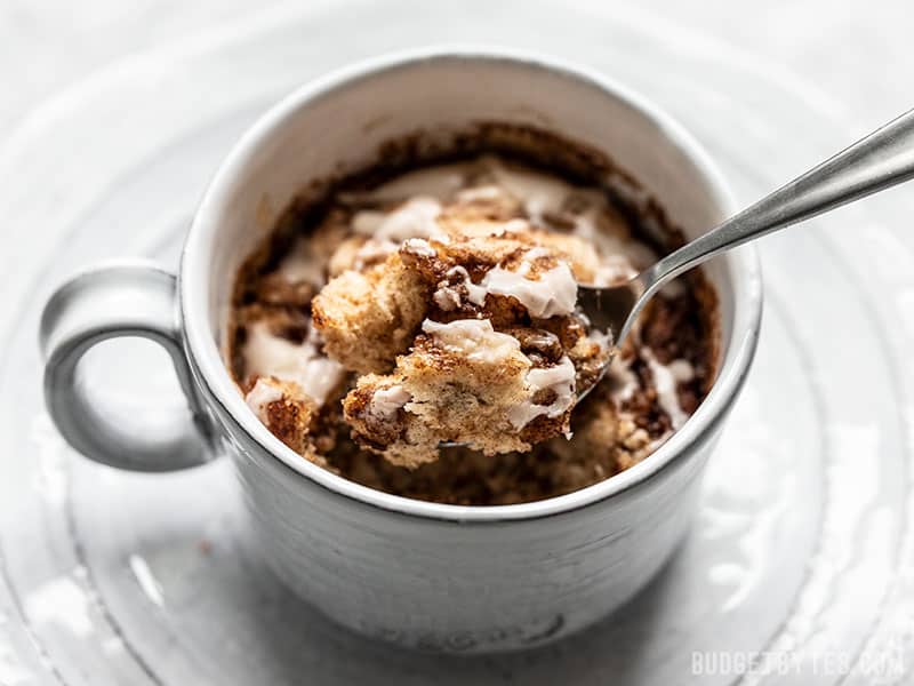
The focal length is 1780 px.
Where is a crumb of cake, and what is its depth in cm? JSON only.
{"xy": [445, 395], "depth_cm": 27.9}
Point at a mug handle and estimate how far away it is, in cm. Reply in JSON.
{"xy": [113, 319], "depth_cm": 28.5}
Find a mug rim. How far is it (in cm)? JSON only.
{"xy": [443, 511], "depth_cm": 26.4}
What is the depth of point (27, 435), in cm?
33.7
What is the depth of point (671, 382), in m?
0.313
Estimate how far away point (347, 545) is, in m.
0.281
